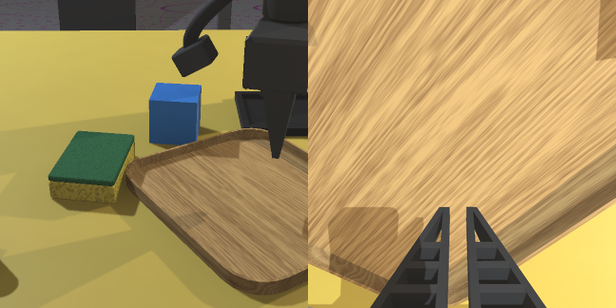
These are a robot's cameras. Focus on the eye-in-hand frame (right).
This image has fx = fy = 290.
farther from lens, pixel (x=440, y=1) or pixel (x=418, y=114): pixel (x=418, y=114)
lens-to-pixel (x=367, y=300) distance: 22.0 centimetres
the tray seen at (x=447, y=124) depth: 13.6 centimetres
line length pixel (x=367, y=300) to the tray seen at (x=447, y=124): 16.6 centimetres
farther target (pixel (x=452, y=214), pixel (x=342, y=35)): pixel (x=452, y=214)
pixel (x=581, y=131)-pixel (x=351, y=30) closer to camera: pixel (x=351, y=30)
